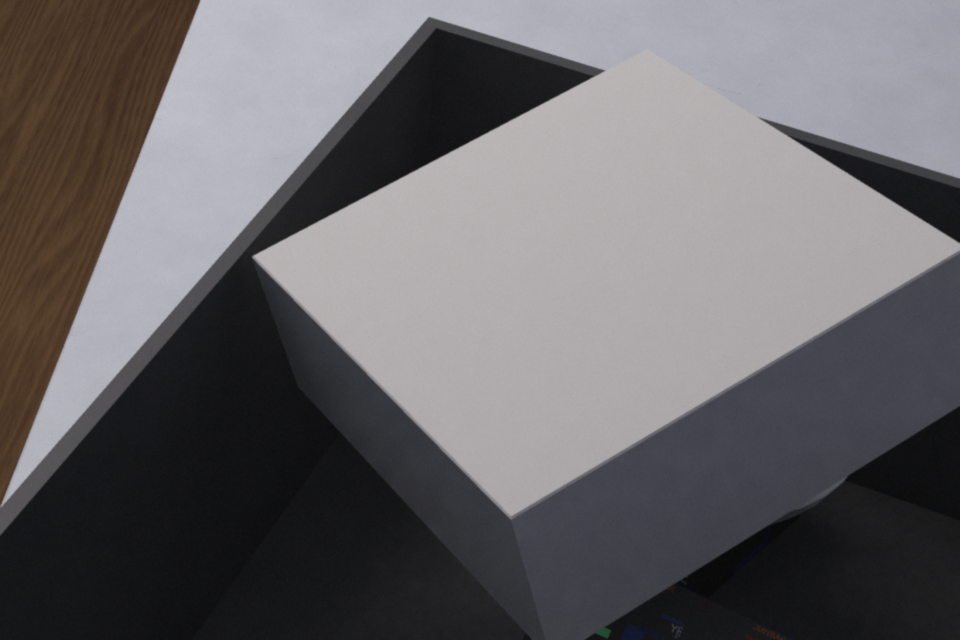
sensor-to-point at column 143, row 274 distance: 124.9 cm
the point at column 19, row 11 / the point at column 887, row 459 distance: 211.1 cm
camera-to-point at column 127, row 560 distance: 91.8 cm
